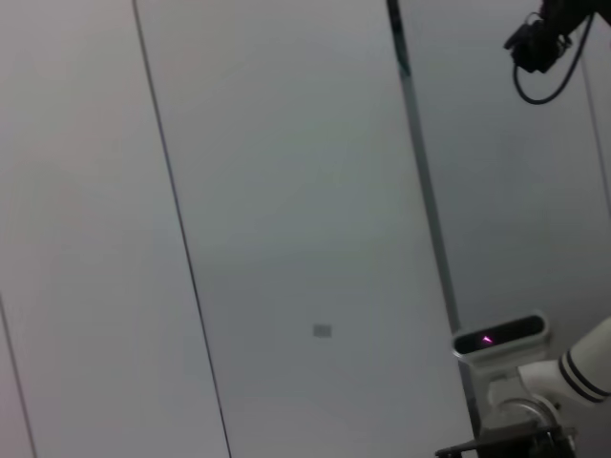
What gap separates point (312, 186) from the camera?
2.829ft

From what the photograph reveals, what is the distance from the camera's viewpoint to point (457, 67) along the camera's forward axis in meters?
1.061

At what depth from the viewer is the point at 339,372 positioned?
87.6cm

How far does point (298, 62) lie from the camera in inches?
33.41

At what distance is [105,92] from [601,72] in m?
0.859

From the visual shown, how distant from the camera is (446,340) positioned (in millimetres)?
855

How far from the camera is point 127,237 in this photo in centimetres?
87.6

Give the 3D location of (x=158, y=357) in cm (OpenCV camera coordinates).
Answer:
(-20.9, 18.7, 86.7)

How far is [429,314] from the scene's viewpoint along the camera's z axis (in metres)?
0.855

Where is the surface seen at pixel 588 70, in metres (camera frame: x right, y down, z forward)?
(0.523, -0.292, 1.063)

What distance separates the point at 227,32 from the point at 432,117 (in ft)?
1.381

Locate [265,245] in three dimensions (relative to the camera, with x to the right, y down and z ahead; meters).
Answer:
(-0.051, 0.022, 0.880)

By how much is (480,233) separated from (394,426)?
42.0cm

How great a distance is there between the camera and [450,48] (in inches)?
41.68

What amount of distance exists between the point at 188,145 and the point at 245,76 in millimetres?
134

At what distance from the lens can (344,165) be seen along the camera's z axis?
85.3 cm

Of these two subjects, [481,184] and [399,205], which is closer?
[399,205]

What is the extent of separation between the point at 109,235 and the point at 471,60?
0.697 metres

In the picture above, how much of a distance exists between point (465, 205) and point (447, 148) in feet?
0.372
